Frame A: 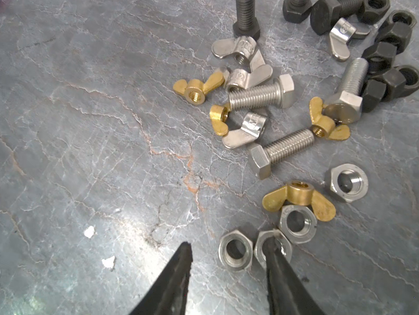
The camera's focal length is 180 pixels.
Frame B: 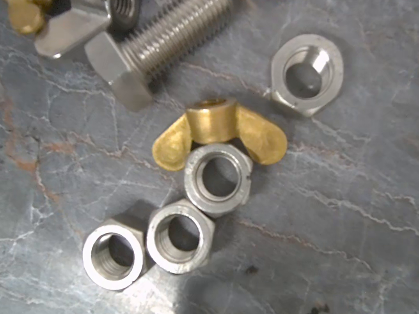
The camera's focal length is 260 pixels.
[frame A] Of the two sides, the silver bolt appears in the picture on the right.
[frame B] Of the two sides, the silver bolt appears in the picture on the left.
